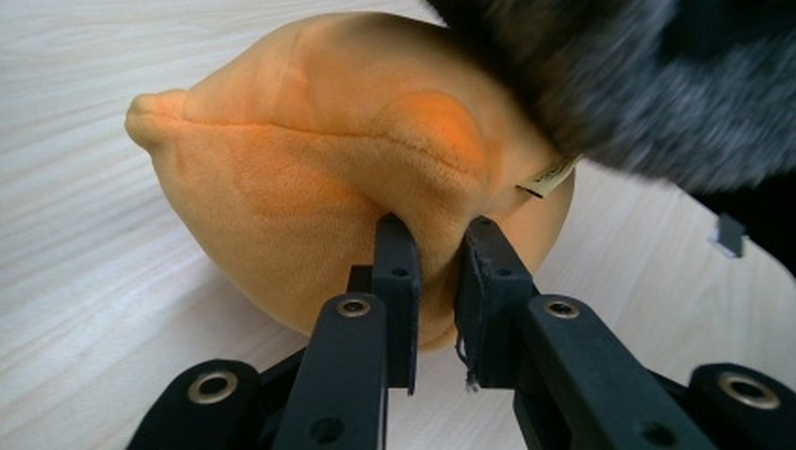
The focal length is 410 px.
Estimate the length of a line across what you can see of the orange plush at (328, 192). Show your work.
Real size ~ 9.2 cm
Edge pixels: (224, 273), (487, 70)
Size in pixels = sqrt((487 - 224)**2 + (273 - 70)**2) = 332 px
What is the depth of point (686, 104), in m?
0.093
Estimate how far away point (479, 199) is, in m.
0.091
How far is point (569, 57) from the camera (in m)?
0.091
